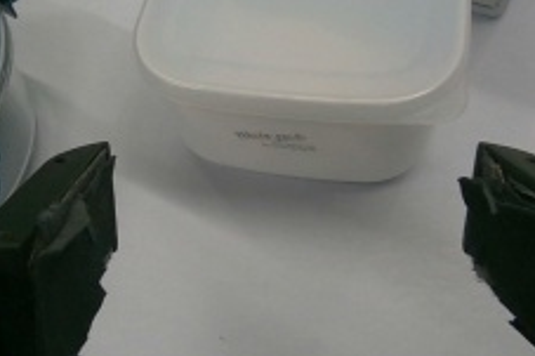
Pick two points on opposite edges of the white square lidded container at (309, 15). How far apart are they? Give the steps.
Physical size ≈ 11.2 cm
Opposite edges: (137, 22), (470, 22)
Size in pixels = 470 - 137 = 333 px
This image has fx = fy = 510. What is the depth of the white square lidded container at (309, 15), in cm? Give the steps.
Distance from the camera = focal length * physical size / size in pixels = 510 * 11.2 / 333 = 17.2 cm
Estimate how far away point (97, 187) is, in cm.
8.9
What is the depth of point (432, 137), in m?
0.216
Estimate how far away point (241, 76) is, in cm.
16.4
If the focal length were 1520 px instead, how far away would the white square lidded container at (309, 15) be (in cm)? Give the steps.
Distance from the camera = focal length * physical size / size in pixels = 1520 * 11.2 / 333 = 51.1 cm
